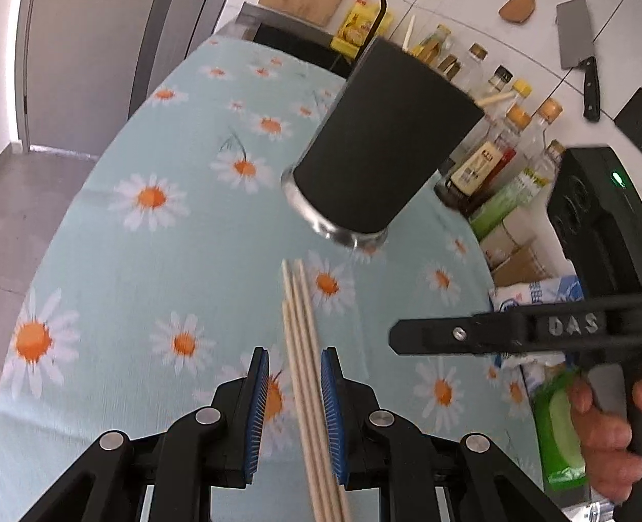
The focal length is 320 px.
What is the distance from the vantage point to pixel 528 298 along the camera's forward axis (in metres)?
0.319

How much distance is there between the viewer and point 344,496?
0.146 m

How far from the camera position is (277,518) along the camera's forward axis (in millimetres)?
125

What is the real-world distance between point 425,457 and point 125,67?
4.760 ft

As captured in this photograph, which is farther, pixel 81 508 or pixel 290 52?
pixel 290 52

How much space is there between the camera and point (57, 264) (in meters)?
0.144

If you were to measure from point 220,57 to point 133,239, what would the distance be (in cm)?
43.1

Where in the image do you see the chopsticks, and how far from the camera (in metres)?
[310,398], 0.178 metres

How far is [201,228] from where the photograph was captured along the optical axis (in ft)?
0.709

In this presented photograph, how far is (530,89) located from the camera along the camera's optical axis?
15.31 inches

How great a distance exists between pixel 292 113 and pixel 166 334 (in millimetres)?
353

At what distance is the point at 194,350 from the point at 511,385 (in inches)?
12.85

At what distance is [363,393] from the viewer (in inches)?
3.60

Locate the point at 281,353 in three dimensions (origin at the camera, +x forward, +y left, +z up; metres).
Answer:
(0.189, 0.024, -0.057)

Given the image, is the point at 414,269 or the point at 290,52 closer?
the point at 414,269

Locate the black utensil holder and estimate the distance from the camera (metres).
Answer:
(377, 141), 0.219 metres

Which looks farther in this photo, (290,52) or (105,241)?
(290,52)

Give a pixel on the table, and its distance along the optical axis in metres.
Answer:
[116, 264], 0.166 metres

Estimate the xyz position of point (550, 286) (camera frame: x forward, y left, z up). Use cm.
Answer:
(31.1, -28.1, -2.6)

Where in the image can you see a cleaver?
(577, 44)

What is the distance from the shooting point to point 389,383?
8.47 inches
